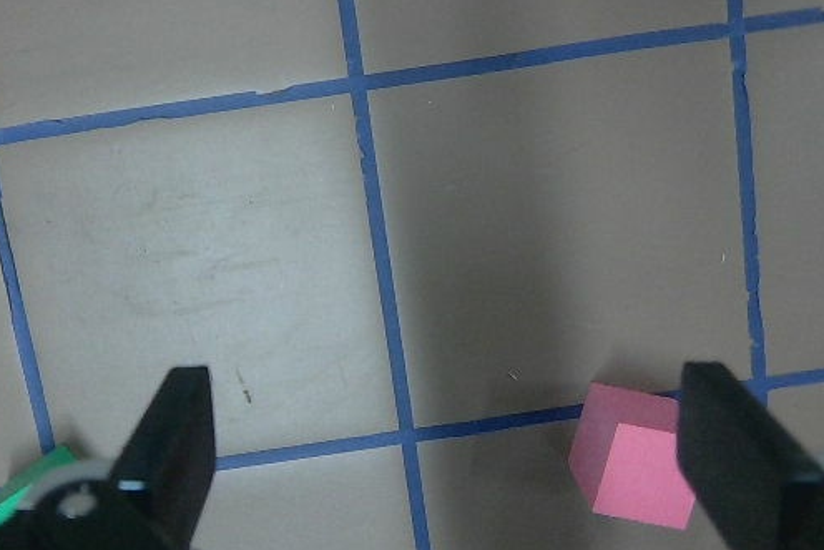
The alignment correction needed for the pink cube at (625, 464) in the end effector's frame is 5 in to the right and 7 in down.
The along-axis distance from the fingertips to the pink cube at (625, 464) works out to 11 in.
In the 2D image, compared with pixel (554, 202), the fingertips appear lower.
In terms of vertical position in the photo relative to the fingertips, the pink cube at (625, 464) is further down.
